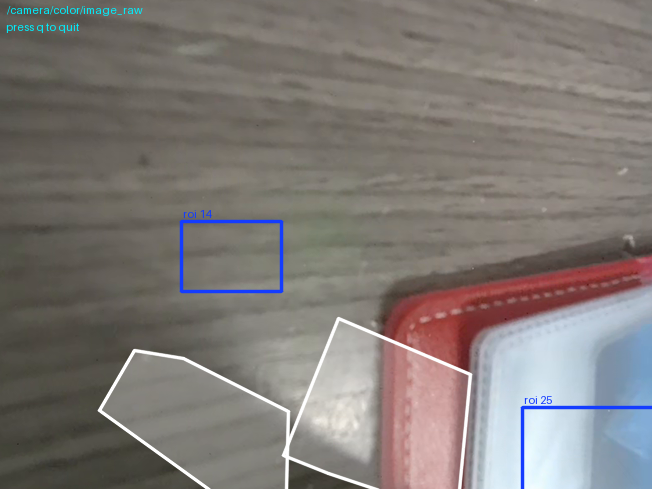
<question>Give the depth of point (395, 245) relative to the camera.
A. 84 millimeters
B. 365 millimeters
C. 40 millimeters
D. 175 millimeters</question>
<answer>A. 84 millimeters</answer>
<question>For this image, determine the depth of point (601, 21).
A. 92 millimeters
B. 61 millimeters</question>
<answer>A. 92 millimeters</answer>
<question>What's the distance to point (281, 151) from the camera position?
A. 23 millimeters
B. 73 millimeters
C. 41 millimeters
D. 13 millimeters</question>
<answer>B. 73 millimeters</answer>
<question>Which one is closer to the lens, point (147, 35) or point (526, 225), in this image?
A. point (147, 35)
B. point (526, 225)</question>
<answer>A. point (147, 35)</answer>
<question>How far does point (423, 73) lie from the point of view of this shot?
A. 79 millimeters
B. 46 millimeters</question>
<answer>A. 79 millimeters</answer>
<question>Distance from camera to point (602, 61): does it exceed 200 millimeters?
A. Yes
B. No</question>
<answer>B. No</answer>
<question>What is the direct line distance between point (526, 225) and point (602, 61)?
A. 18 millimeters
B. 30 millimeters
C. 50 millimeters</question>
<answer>B. 30 millimeters</answer>
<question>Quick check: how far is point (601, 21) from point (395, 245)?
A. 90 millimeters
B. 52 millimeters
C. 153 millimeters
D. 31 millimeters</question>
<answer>B. 52 millimeters</answer>
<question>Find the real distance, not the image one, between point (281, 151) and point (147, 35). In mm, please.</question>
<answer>19 millimeters</answer>
